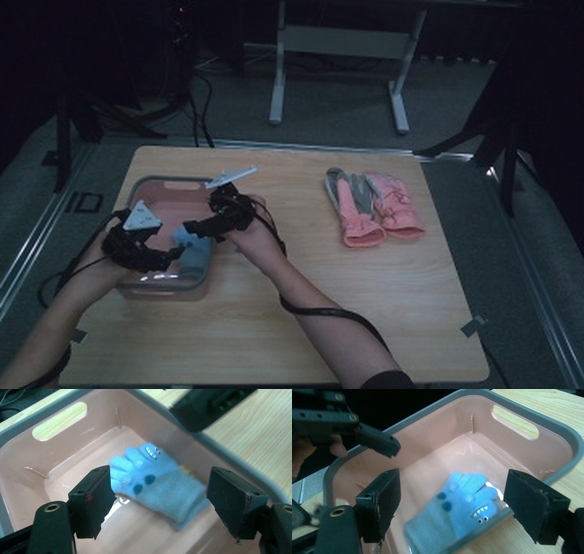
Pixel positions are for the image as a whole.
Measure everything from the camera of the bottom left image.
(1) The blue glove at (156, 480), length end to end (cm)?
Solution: 13.8 cm.
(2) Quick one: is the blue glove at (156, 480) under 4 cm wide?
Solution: No.
